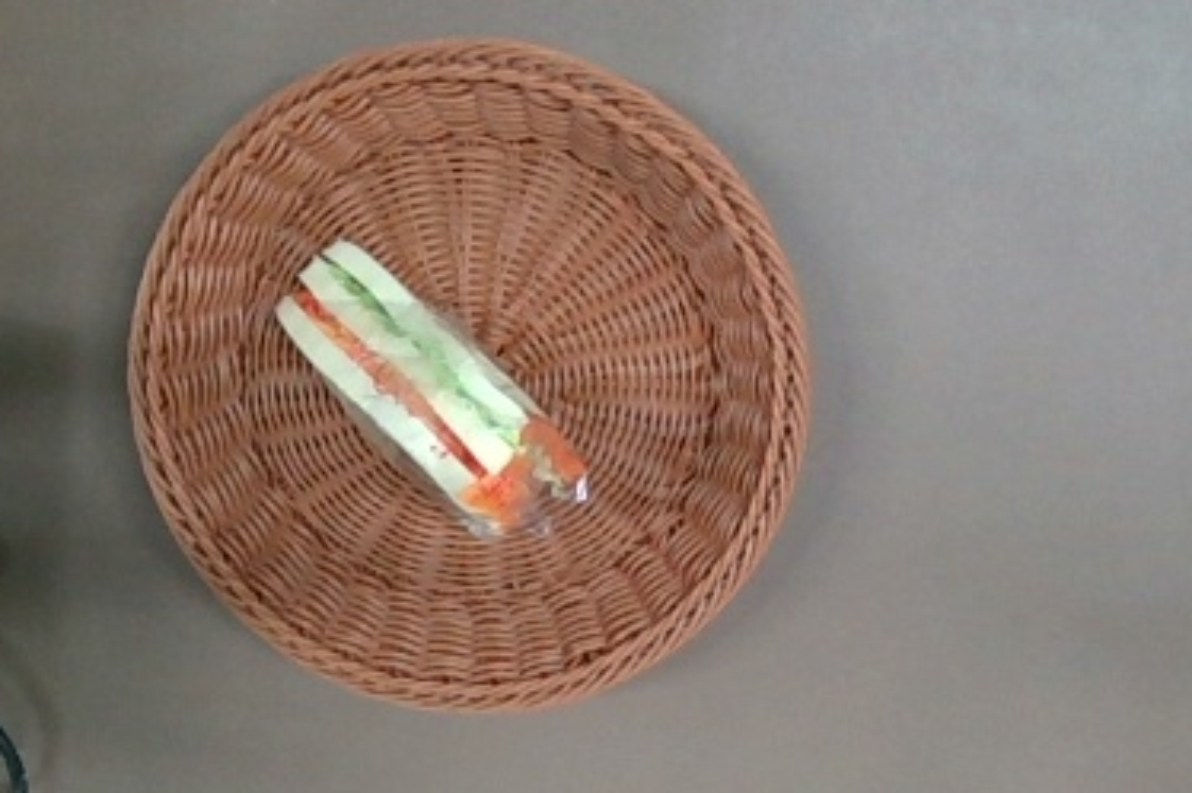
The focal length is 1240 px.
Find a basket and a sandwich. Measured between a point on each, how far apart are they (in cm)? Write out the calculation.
Basket: at (686, 208), depth ≈ 53.2 cm
Sandwich: at (425, 386), depth ≈ 48.6 cm
Offset across the image ≈ 13.3 cm
Depth offset = 53.2 − 48.6 = 4.6 cm
Total distance = √(offset across the image² + depth offset²) = √(13.3² + 4.6²) = 14.1 cm
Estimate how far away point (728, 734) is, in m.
0.629
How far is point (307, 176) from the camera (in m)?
0.544
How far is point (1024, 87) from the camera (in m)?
0.552
